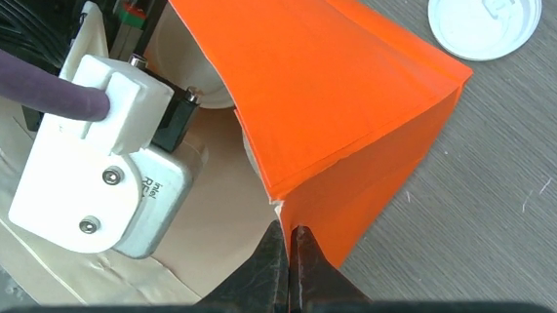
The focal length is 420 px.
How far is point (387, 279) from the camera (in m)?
0.356
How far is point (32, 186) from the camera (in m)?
0.125
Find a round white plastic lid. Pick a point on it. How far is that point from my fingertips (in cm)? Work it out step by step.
Where the fingertips would meet: at (290, 232), depth ≈ 14.9 cm
Round white plastic lid: at (486, 2), depth ≈ 36.9 cm
Ahead = object depth − fingertip depth = 36.9 − 14.9 = 22.0 cm
Right of the fingertips ≈ 16.8 cm
Down from the fingertips ≈ -17.5 cm
Distance = √(ahead² + right² + down²) = √(22.0² + 16.8² + (-17.5)²) = 32.7 cm
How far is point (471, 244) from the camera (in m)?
0.352
